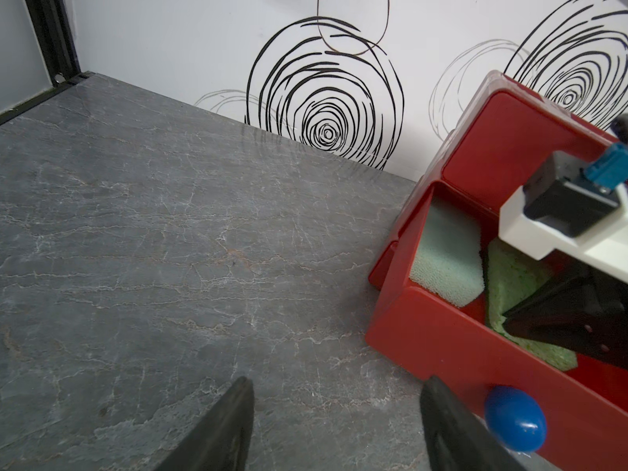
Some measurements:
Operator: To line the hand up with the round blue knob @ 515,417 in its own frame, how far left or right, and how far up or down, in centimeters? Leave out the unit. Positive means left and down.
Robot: [-9.2, 5.1]
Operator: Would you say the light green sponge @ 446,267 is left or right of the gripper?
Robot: right
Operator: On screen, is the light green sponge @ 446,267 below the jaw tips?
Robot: no
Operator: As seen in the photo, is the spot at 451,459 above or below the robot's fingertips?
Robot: below
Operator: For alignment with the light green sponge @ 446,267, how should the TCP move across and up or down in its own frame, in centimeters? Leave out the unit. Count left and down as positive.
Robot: [-9.6, 3.6]
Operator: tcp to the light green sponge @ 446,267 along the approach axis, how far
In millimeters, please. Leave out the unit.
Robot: 130
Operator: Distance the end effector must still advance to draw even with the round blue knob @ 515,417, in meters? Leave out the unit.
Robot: 0.020
